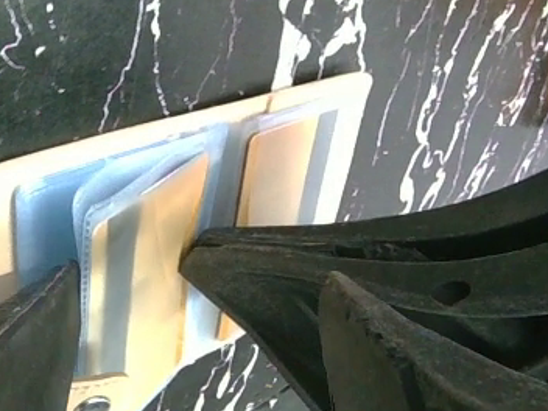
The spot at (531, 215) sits 0.160 metres from the camera.
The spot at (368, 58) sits 0.243 metres from the camera.
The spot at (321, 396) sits 0.185 metres from the camera.
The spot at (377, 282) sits 0.161 metres from the camera.
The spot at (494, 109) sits 0.410 metres from the camera.
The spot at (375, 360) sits 0.100 metres from the camera.
